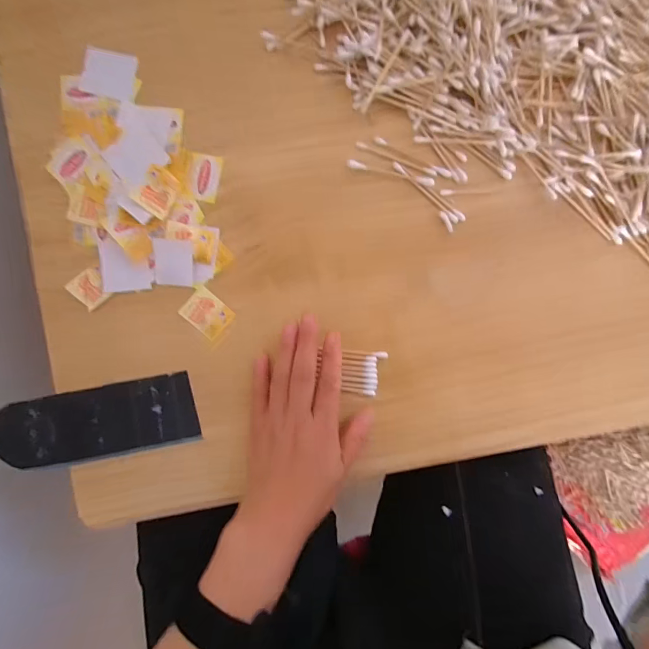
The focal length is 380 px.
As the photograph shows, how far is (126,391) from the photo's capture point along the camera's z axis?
1.044 ft

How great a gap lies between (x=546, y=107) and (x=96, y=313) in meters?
0.41

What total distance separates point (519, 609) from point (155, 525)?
0.32m

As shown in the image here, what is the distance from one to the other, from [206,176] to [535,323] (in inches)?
12.05

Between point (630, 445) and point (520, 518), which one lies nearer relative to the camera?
point (520, 518)

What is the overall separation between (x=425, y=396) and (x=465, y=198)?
17.0cm

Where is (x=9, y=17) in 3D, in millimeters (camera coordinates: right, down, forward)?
(-264, -257, 314)

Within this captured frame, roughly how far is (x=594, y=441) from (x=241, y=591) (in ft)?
2.72

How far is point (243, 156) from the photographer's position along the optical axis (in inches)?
12.52

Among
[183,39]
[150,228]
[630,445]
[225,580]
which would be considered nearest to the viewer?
[225,580]

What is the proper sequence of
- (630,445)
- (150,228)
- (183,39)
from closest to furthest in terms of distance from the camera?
(150,228)
(183,39)
(630,445)

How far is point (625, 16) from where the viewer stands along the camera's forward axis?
31.2cm

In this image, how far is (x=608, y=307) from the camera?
0.33 metres

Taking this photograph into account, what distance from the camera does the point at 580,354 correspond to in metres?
0.33

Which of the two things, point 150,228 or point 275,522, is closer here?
point 275,522

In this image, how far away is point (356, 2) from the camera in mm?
311

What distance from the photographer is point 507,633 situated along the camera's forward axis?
0.945 ft

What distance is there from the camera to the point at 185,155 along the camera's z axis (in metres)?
0.32

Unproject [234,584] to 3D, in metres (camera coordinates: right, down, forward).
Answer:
(-0.059, 0.171, 0.247)

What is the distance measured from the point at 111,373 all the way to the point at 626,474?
97.4cm

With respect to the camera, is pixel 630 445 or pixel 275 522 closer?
pixel 275 522

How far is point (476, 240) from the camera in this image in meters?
0.32

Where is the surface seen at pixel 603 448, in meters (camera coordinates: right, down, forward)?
(0.581, 0.259, 0.781)
